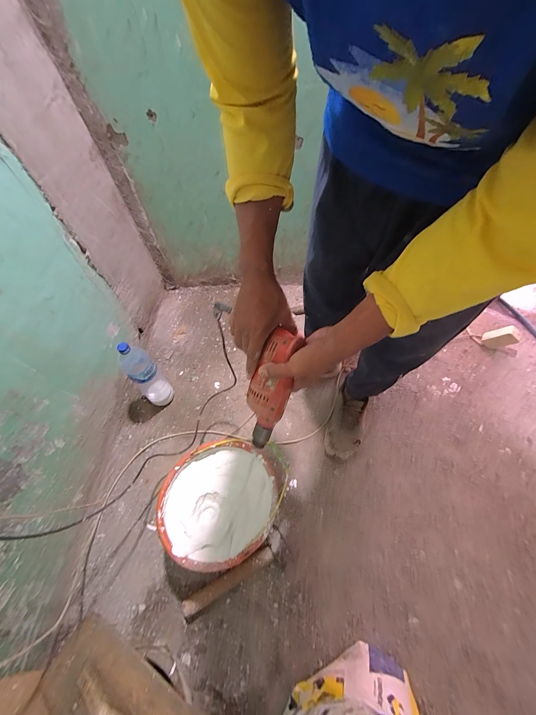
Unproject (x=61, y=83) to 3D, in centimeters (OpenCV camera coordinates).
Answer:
(-53.4, -70.8, 72.6)

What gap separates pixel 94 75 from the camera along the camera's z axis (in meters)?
0.725

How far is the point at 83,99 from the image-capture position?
0.769 meters

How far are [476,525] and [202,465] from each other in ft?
2.569

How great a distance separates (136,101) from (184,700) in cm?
138.5

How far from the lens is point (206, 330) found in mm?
1216

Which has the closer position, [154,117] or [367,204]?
[367,204]

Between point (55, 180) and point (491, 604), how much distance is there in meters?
1.522

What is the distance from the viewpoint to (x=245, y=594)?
0.735m

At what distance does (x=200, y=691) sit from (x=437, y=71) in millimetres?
1096

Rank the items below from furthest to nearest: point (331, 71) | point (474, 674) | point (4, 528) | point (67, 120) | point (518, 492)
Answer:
point (518, 492) → point (67, 120) → point (474, 674) → point (4, 528) → point (331, 71)

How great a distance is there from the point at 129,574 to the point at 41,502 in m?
0.320

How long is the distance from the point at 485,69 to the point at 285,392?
39.4 centimetres

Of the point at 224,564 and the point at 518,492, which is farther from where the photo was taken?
the point at 518,492

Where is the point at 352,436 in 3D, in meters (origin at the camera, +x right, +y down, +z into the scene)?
(0.265, 0.246, 0.881)

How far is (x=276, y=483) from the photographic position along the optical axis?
2.268 feet

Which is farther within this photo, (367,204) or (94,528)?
(94,528)

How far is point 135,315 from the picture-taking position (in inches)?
42.39

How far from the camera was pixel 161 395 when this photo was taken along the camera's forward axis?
988 millimetres

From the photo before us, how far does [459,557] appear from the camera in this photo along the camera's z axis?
75.1 cm

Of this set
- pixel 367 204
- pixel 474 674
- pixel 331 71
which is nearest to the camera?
pixel 331 71

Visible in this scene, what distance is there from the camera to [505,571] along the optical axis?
2.398 feet

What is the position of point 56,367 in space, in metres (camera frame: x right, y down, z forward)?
(-0.544, 0.026, 0.724)
